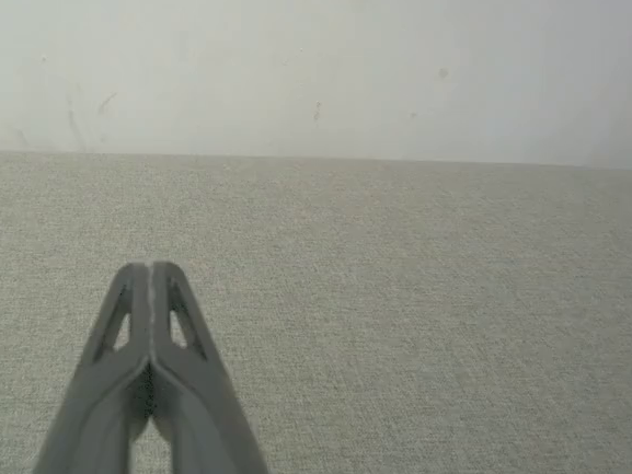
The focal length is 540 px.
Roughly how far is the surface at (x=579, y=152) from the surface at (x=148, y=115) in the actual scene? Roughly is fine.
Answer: 0.51 metres
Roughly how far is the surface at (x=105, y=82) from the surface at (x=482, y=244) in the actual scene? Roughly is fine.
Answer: 0.38 metres
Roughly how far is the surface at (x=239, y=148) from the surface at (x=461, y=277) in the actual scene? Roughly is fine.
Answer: 0.34 metres
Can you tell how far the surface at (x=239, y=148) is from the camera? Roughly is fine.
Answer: 0.60 metres
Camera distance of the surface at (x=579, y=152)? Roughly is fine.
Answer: 0.73 metres
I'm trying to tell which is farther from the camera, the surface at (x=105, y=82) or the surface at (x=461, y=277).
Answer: The surface at (x=105, y=82)
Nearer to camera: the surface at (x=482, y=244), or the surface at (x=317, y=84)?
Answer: The surface at (x=482, y=244)
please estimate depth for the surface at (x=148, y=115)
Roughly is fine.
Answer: 0.55 metres
